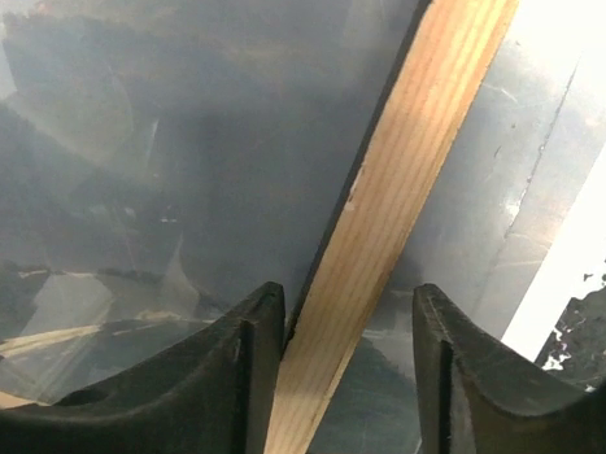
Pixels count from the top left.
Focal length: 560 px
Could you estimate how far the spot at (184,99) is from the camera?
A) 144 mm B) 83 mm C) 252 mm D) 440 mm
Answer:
A
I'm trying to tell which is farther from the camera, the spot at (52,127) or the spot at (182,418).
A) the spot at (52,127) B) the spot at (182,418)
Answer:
A
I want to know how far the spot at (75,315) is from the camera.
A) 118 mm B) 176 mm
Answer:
B
